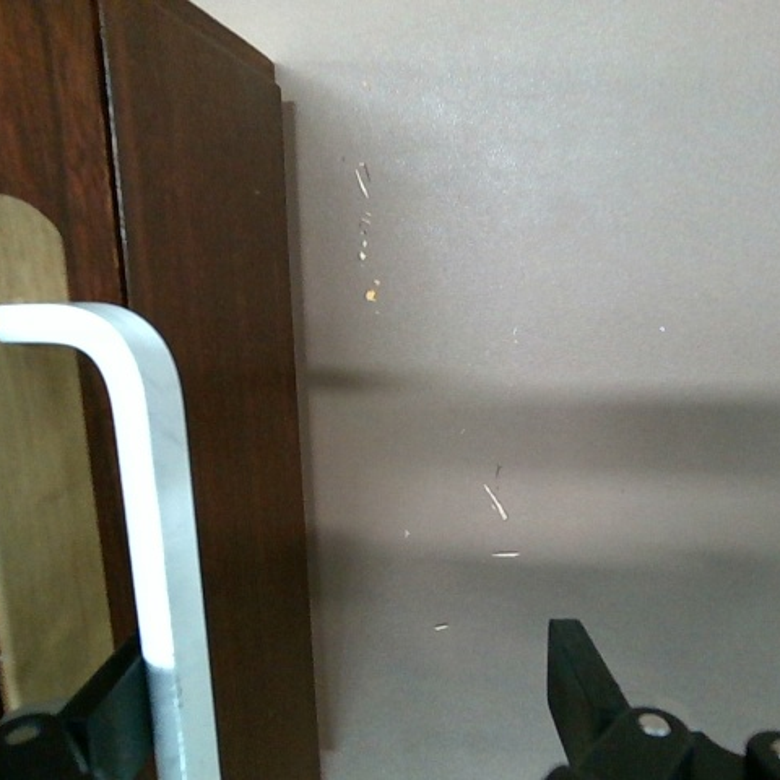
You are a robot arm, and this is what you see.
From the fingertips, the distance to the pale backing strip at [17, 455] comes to 93 mm.
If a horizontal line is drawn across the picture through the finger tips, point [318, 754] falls below it.
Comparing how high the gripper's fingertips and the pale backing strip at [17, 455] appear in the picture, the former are lower.
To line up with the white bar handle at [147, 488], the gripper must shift left.
